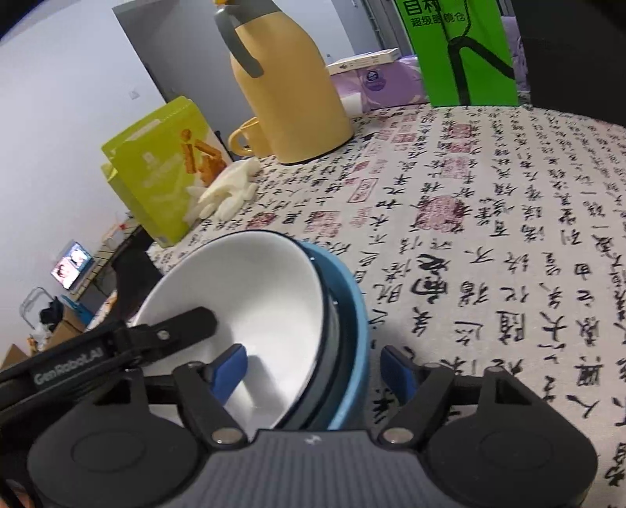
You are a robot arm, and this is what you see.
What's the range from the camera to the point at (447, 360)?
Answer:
157 millimeters
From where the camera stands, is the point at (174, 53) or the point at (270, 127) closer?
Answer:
the point at (270, 127)
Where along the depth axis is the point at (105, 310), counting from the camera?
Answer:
399 millimeters
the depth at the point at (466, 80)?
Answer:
373 millimeters
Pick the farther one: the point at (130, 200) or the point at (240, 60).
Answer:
the point at (130, 200)
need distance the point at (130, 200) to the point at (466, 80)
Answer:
601 millimeters
